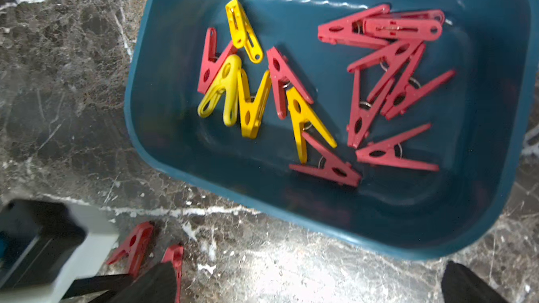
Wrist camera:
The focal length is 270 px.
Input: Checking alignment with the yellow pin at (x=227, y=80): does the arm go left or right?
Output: left
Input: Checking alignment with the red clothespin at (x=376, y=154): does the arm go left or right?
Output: right
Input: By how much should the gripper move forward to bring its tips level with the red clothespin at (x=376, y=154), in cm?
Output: 10.6
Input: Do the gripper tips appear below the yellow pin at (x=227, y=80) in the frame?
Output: Yes.
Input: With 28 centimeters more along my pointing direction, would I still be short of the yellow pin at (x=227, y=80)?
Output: No.
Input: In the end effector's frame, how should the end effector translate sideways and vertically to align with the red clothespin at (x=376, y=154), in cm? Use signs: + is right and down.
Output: (5.0, 2.2)
